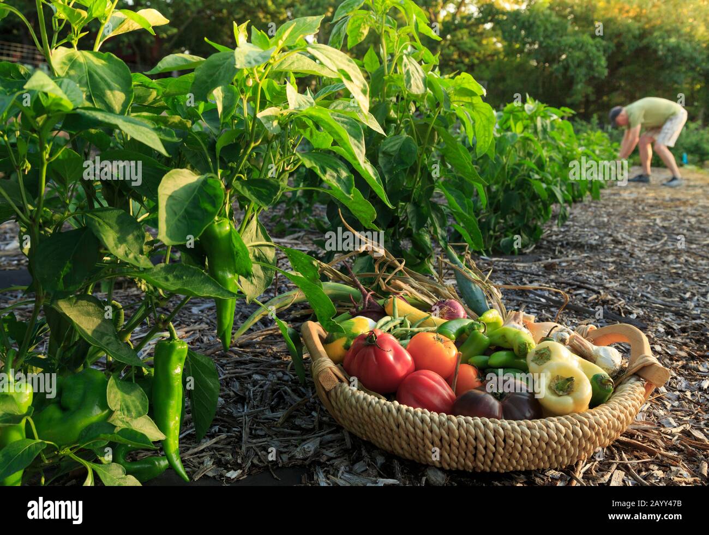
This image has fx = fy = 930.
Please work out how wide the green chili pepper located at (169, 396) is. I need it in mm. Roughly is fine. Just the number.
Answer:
32
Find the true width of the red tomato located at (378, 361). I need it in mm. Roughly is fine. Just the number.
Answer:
82
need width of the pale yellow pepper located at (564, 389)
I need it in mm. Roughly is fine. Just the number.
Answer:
65
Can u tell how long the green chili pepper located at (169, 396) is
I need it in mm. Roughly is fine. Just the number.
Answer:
175
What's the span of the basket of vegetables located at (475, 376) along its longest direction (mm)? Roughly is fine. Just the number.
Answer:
441
